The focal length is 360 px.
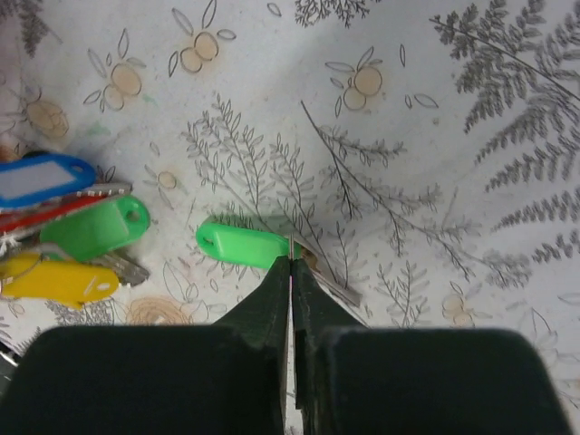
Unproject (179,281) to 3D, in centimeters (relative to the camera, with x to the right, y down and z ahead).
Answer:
(-5.8, 3.0, 18.0)

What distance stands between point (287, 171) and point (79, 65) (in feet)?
0.30

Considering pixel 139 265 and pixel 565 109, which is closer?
pixel 565 109

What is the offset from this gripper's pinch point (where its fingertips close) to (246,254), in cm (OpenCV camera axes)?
(-2.0, -0.4, 0.9)

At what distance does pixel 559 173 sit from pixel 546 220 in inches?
0.76

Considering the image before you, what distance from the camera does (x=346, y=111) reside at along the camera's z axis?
132mm

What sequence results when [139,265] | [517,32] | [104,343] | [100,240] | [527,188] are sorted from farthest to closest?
[139,265] > [100,240] > [527,188] > [517,32] > [104,343]

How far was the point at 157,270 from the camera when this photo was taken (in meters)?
0.18

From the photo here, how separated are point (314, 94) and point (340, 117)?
0.041ft

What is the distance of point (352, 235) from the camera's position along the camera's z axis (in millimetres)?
154

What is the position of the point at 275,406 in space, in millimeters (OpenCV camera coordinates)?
(-3, 34, 65)

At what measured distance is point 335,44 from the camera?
12.3cm

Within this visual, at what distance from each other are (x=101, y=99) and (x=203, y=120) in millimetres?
44

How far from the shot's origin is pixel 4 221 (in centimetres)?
12.7

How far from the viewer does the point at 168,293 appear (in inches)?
7.28

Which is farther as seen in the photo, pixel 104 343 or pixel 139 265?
pixel 139 265

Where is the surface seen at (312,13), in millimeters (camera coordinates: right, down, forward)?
(6, -71, 120)

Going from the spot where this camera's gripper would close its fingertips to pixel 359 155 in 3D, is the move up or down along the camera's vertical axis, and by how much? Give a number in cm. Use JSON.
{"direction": "up", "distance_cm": 4.4}

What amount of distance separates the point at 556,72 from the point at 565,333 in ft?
0.38

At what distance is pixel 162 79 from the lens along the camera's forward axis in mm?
137

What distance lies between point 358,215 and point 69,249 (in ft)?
0.41

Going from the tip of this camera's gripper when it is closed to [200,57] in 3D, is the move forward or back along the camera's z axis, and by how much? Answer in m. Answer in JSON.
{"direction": "back", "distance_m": 0.018}

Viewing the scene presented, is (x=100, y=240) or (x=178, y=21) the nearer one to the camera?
(x=178, y=21)

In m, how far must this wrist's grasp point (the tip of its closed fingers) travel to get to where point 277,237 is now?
0.01

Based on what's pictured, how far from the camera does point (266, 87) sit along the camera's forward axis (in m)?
0.13

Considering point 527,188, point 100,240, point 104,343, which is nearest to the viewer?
point 104,343

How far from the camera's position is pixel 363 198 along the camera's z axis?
0.479 ft
